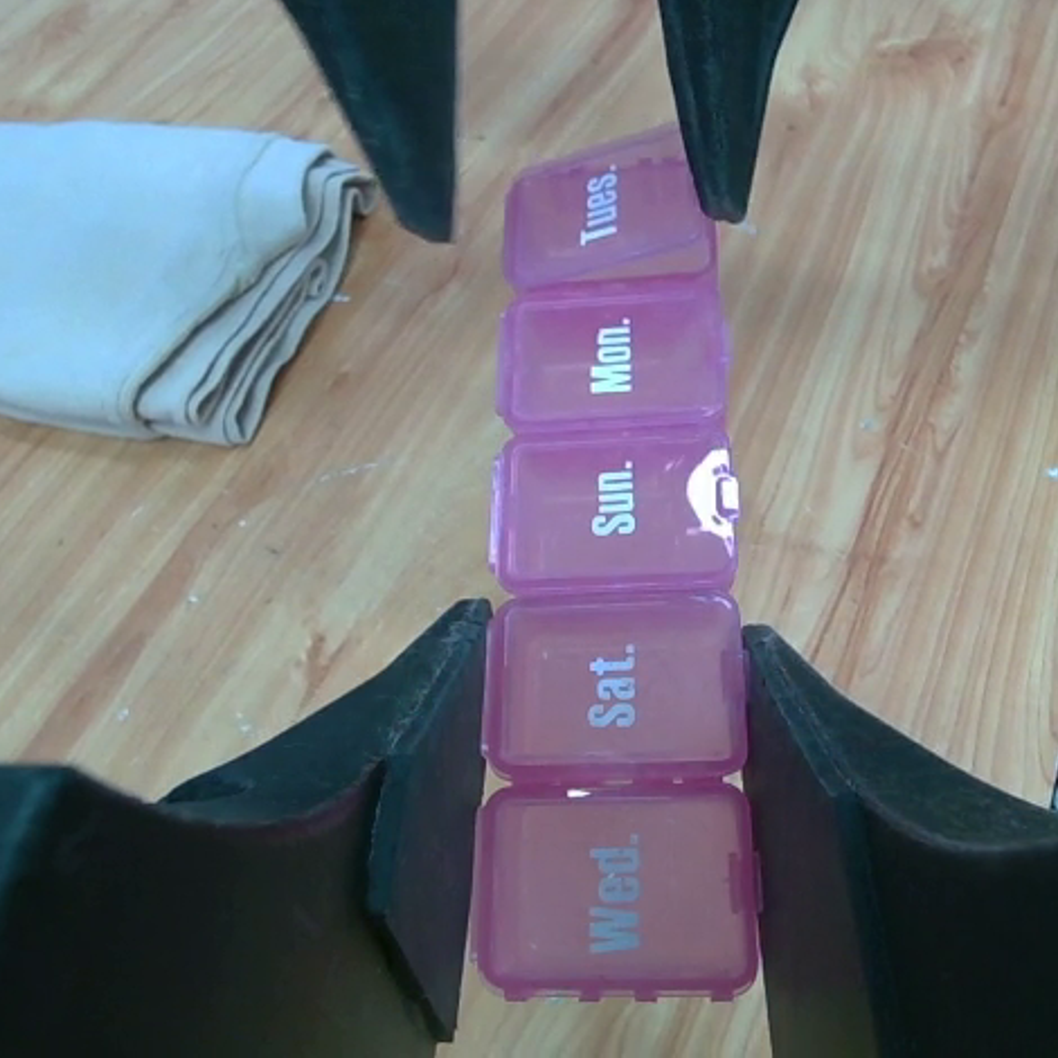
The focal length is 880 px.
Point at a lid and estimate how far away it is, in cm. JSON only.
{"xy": [608, 890], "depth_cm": 12.0}
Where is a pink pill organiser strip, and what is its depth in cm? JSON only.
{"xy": [615, 845], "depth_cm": 12.2}
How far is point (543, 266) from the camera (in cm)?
16.0
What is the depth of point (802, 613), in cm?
25.5
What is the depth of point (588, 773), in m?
0.127
